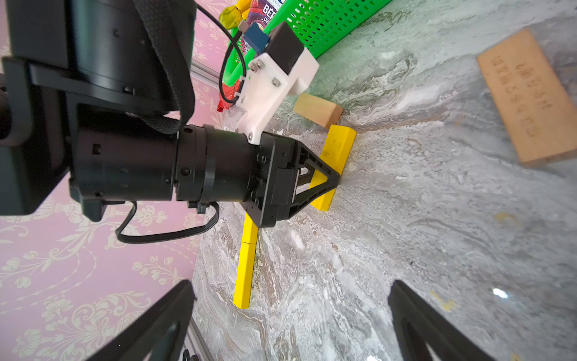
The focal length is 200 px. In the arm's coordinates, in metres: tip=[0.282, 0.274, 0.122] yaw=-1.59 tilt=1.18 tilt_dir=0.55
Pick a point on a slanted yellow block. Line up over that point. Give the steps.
Slanted yellow block: at (241, 301)
Going straight down, the gripper lands at: (404, 288)
Error right in the image ~ -0.251 m
Error up in the image ~ -0.027 m
Image right, in the arm's axes = (cos(yaw), sin(yaw)) = (cos(-1.59), sin(-1.59)) = (-0.019, -1.000)
Image up, in the arm's axes = (-sin(yaw), cos(yaw)) = (1.000, -0.019)
Move = error right * image right + error up * image up = -0.251 * (-0.019, -1.000) + (-0.027) * (1.000, -0.019) = (-0.022, 0.252) m
Goal = tip + move = (0.282, 0.274) + (-0.022, 0.252) = (0.260, 0.526) m
Distance to move = sqrt((-0.022)**2 + 0.252**2) = 0.253 m
Lined up already (within 0.02 m)? 0.253 >= 0.02, so no
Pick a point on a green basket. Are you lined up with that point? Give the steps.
Green basket: at (321, 20)
Going straight down, the gripper lands at: (404, 288)
Error right in the image ~ -0.009 m
Error up in the image ~ 0.266 m
Image right, in the arm's axes = (cos(yaw), sin(yaw)) = (cos(-1.59), sin(-1.59)) = (-0.019, -1.000)
Image up, in the arm's axes = (-sin(yaw), cos(yaw)) = (1.000, -0.019)
Move = error right * image right + error up * image up = -0.009 * (-0.019, -1.000) + 0.266 * (1.000, -0.019) = (0.266, 0.004) m
Goal = tip + move = (0.282, 0.274) + (0.266, 0.004) = (0.548, 0.278) m
Distance to move = sqrt(0.266**2 + 0.004**2) = 0.266 m
Lined up (within 0.02 m)? 0.266 >= 0.02, so no
